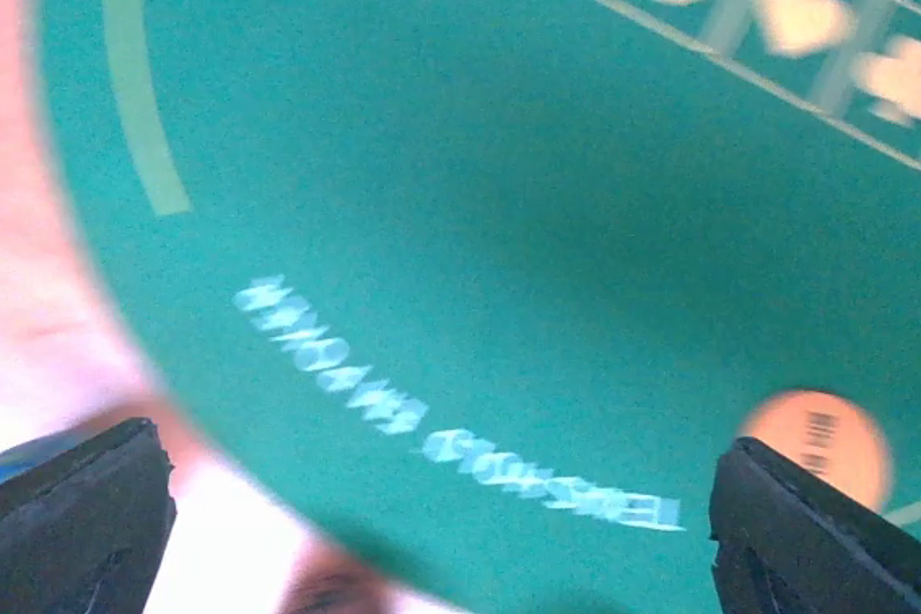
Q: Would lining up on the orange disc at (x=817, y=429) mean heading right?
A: yes
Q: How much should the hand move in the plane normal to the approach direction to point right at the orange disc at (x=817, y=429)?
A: right by 127 mm, down by 81 mm
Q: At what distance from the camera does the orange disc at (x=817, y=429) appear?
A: 218 mm
